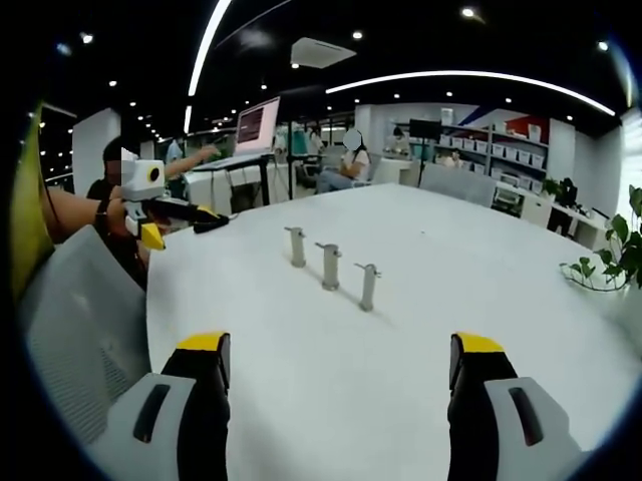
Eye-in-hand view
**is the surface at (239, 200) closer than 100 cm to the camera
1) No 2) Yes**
1)

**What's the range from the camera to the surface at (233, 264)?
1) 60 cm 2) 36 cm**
2)

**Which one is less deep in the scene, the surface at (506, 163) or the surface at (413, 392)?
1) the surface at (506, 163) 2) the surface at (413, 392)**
2)

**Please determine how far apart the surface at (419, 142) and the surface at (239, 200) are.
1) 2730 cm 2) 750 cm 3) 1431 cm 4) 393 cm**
4)

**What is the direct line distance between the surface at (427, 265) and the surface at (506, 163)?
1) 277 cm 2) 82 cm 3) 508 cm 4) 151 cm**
3)

